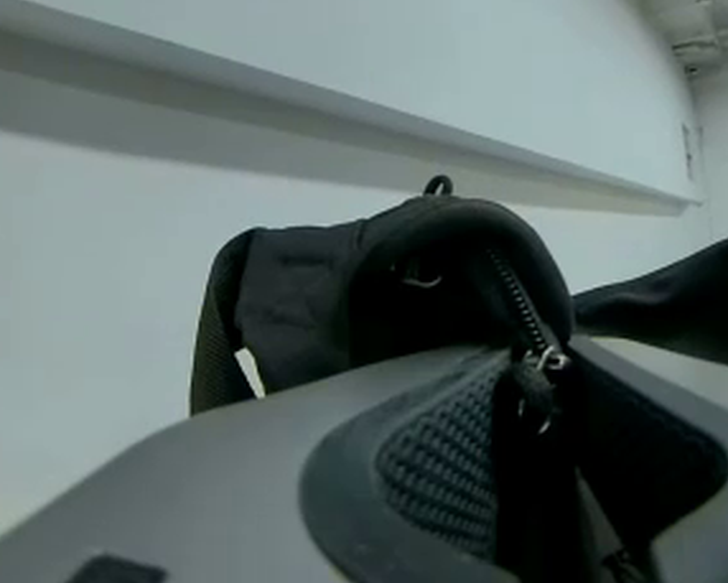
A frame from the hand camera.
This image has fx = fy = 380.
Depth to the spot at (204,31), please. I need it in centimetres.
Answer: About 54.7 centimetres.
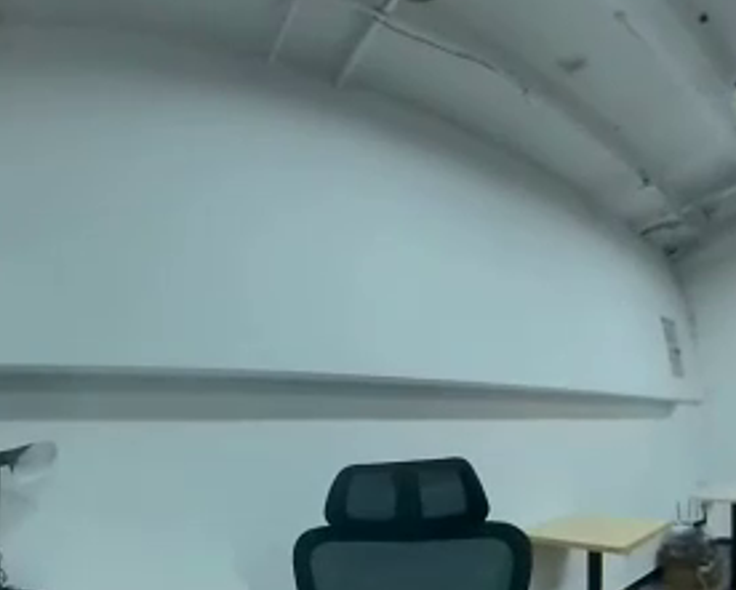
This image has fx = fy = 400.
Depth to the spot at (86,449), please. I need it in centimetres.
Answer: About 101.0 centimetres.
